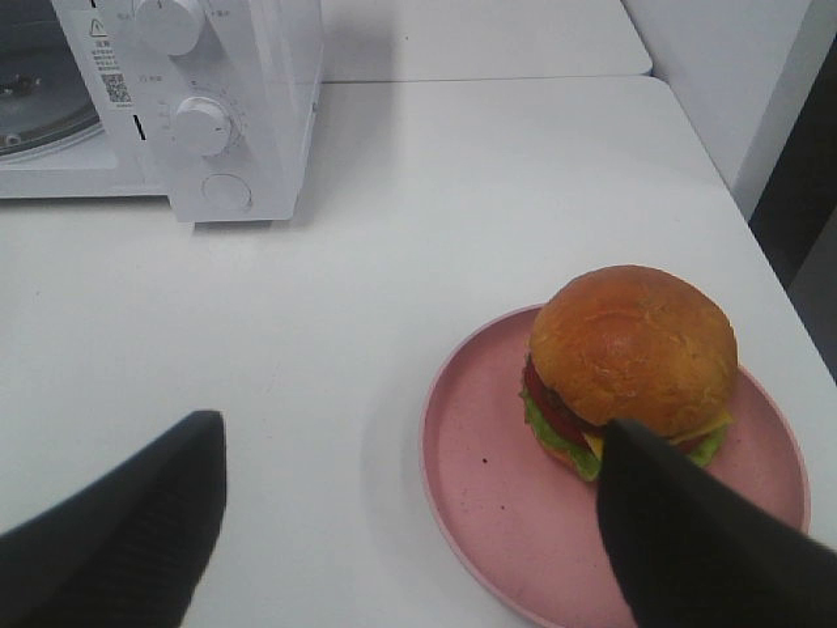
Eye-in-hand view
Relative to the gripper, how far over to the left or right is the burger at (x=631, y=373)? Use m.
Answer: 0.108 meters right
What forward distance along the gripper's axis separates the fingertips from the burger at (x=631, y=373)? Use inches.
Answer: 7.2 inches
